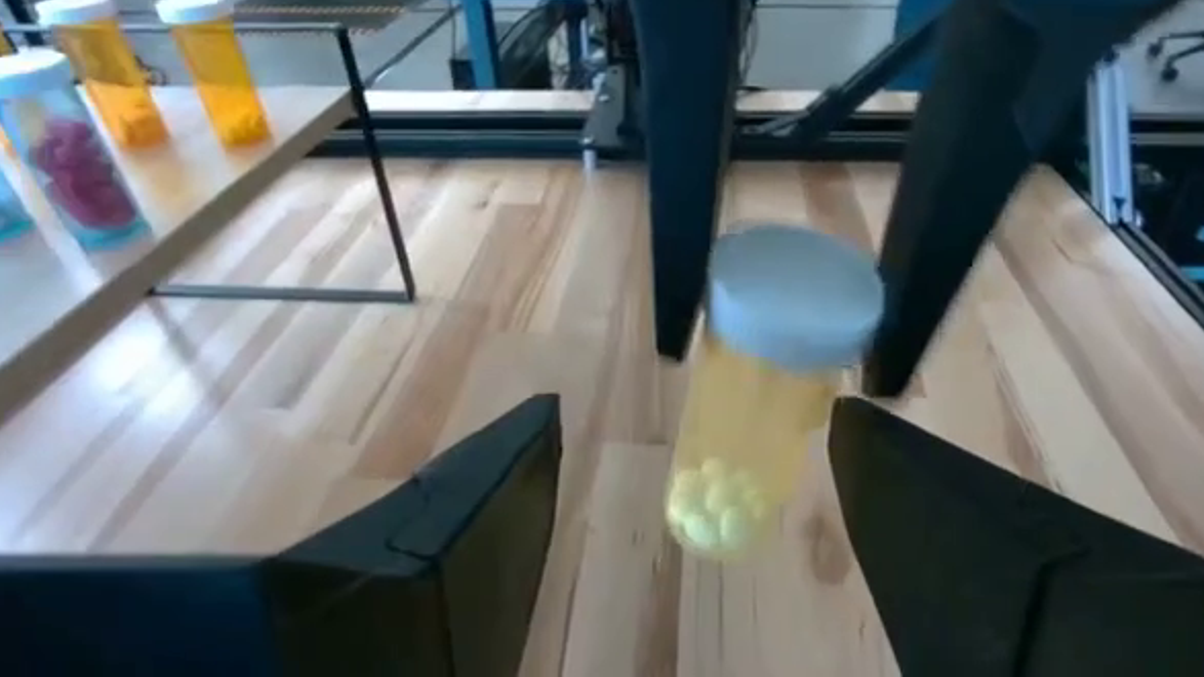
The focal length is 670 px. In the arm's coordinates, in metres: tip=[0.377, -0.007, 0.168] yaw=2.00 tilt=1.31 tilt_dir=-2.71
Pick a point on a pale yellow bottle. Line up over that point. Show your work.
Pale yellow bottle: pixel (764, 409)
Where the gripper would land: (709, 428)
Offset right in the picture ~ 0.009 m
Offset up in the picture ~ -0.001 m
Picture right, in the arm's axes = (cos(yaw), sin(yaw)) = (cos(2.00), sin(2.00)) = (-0.416, 0.909)
Picture up, in the arm's axes = (-sin(yaw), cos(yaw)) = (-0.909, -0.416)
Move = offset right * picture right + offset up * picture up = 0.009 * (-0.416, 0.909) + (-0.001) * (-0.909, -0.416) = (-0.003, 0.009) m
Target = tip + move = (0.377, -0.007) + (-0.003, 0.009) = (0.374, 0.002) m
Distance to move = sqrt((-0.003)**2 + 0.009**2) = 0.009 m
Lined up before the move (within 0.02 m)? 0.009 < 0.02, so yes
